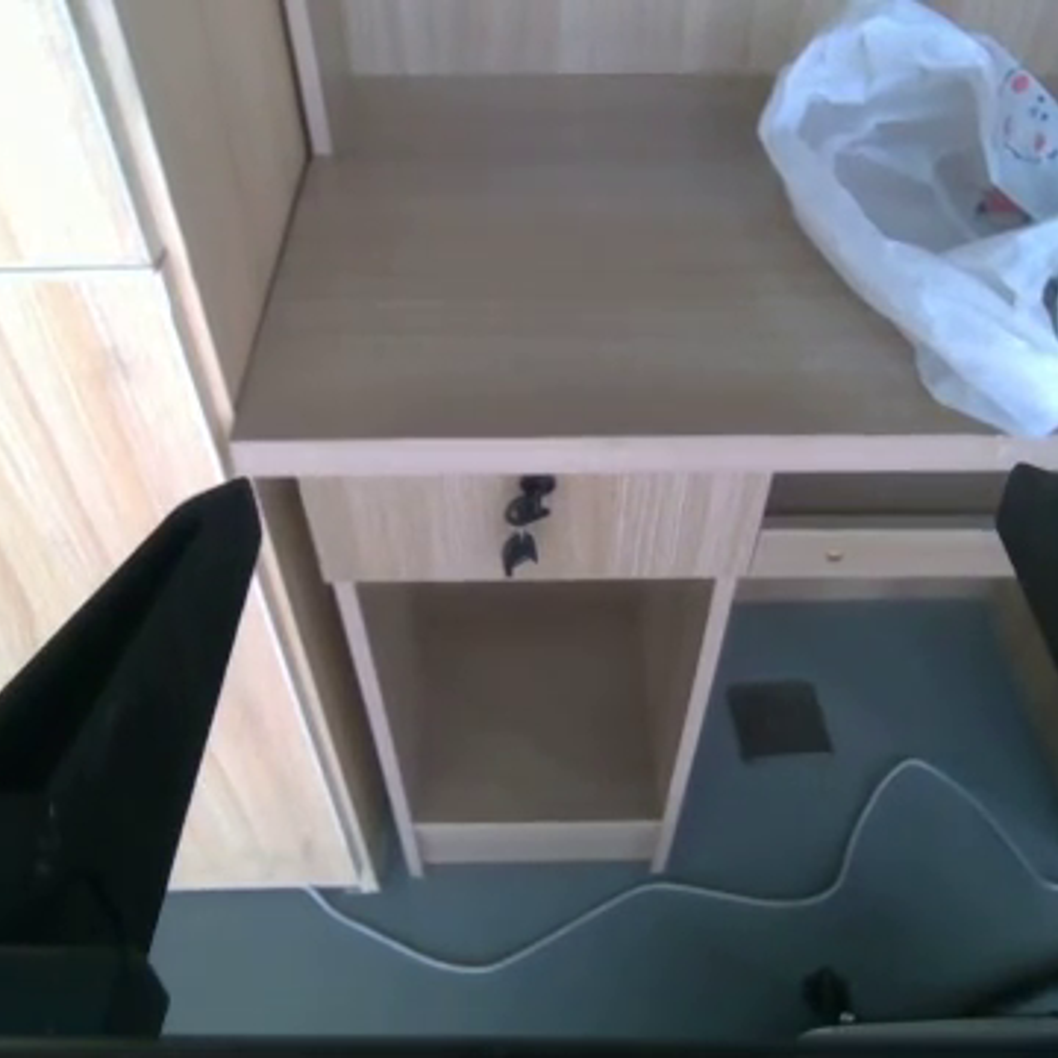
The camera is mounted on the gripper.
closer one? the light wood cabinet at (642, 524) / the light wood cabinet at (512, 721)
the light wood cabinet at (642, 524)
